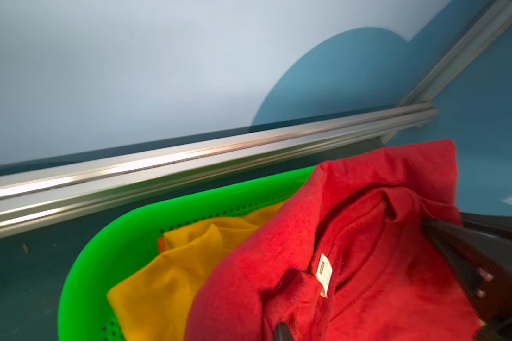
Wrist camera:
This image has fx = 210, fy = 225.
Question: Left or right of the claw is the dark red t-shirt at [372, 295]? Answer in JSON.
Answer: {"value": "right"}

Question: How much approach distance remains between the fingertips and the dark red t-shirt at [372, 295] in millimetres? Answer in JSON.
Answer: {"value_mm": 65}

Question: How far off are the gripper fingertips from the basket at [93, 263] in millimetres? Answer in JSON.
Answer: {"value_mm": 127}

